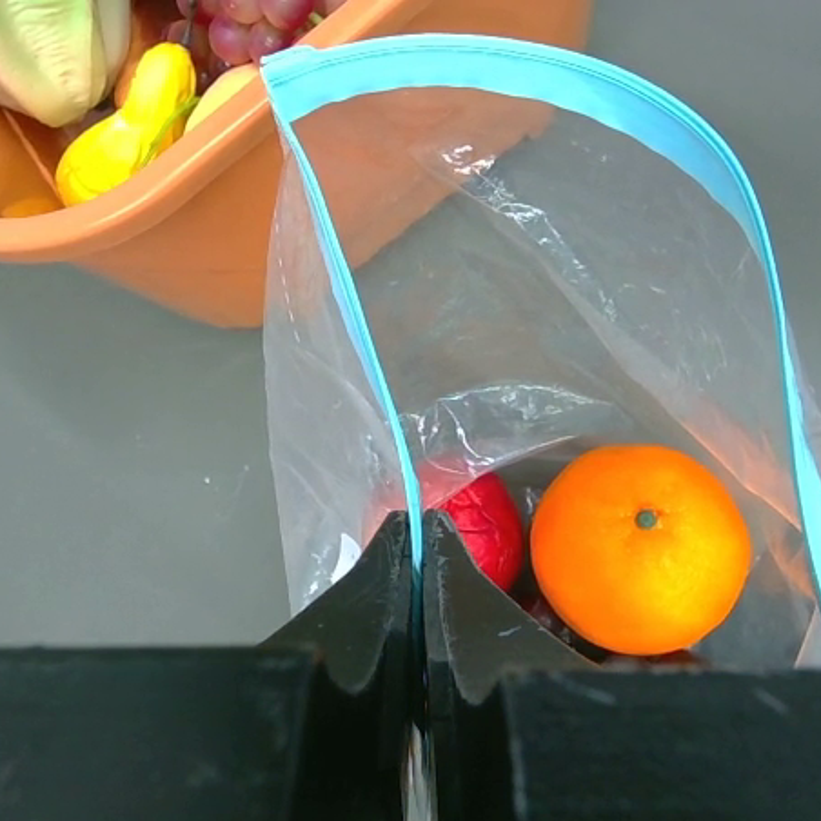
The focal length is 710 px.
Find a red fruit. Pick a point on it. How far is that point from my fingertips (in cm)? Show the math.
Where the fingertips would meet: at (418, 528), depth ≈ 14.9 cm
Red fruit: at (482, 527), depth ≈ 26.4 cm
Forward = object depth − fingertip depth = 26.4 − 14.9 = 11.5 cm
Right of the fingertips ≈ 2.4 cm
Down from the fingertips ≈ 1.4 cm
Distance = √(forward² + right² + down²) = √(11.5² + 2.4² + 1.4²) = 11.8 cm
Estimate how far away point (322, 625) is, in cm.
8.9
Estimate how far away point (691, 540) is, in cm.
22.7
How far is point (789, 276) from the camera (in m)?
0.311
